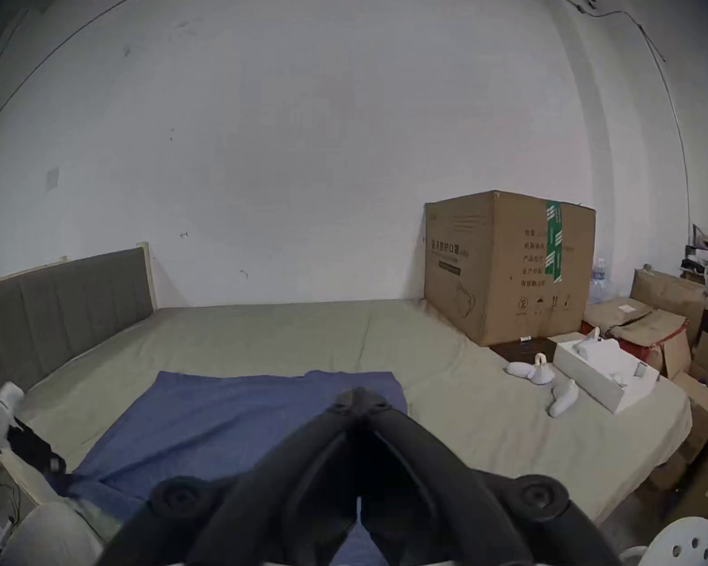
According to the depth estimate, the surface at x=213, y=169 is 44 in from the camera.
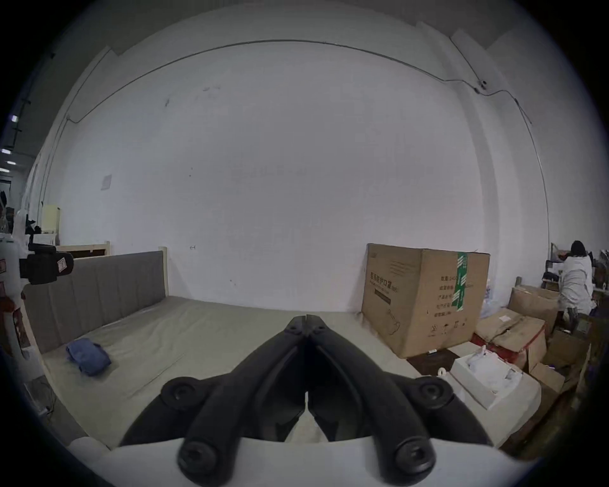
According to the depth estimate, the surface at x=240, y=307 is 46 in from the camera.
